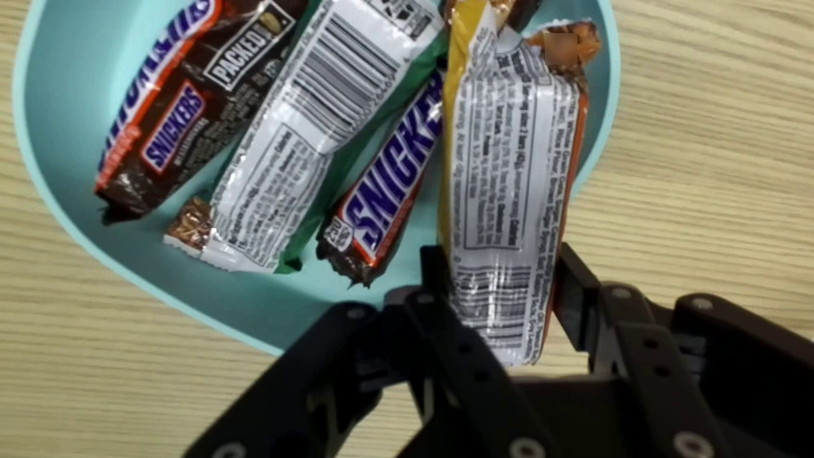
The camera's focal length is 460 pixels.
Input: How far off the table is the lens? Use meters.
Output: 0.196 meters
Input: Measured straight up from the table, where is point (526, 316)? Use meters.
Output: 0.062 meters
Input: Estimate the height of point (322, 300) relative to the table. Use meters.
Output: 0.000 meters
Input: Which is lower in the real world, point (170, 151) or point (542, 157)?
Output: point (170, 151)
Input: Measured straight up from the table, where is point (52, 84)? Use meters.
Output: 0.022 meters
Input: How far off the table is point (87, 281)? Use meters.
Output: 0.000 meters
